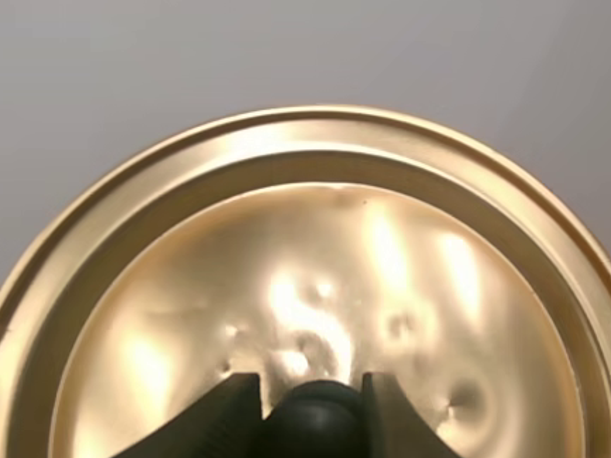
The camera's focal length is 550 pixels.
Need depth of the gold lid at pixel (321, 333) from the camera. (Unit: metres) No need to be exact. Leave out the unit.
0.14
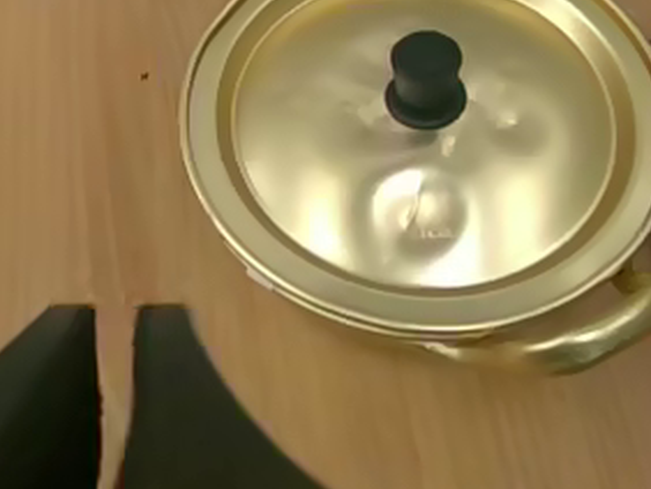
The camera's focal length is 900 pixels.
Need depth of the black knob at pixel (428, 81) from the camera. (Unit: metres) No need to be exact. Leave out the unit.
0.29
